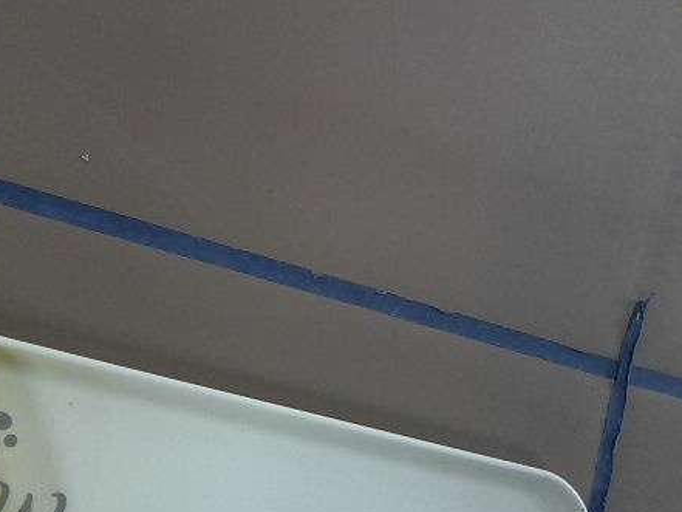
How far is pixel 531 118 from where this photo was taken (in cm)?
35.9

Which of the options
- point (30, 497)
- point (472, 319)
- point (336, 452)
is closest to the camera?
point (30, 497)

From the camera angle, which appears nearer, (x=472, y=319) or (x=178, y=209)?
(x=178, y=209)

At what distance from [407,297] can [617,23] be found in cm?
18.7

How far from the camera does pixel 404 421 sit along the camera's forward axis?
13.07 inches

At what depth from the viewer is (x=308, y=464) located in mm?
318

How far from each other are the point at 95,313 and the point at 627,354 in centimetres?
25.7

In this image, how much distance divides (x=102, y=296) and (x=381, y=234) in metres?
0.126

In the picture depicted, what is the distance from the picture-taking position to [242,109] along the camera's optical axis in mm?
323

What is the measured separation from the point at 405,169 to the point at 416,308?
0.217 feet

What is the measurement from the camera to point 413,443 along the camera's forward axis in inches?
12.74

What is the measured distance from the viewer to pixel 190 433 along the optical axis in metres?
0.306

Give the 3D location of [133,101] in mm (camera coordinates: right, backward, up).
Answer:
(-90, -311, 67)

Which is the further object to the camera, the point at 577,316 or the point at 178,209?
the point at 577,316

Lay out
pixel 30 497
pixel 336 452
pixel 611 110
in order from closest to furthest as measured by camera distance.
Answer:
pixel 30 497
pixel 336 452
pixel 611 110

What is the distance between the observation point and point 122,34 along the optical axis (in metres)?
0.312

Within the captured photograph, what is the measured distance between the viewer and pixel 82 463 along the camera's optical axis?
11.63 inches

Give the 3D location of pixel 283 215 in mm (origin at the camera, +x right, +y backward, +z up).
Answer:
(-26, -324, 18)

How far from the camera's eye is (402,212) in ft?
1.111

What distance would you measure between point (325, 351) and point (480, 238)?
0.093 meters

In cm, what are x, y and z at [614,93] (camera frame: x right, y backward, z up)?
(14.3, -37.3, 8.5)

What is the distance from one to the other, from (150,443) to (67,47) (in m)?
0.171

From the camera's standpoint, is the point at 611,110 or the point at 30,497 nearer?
the point at 30,497
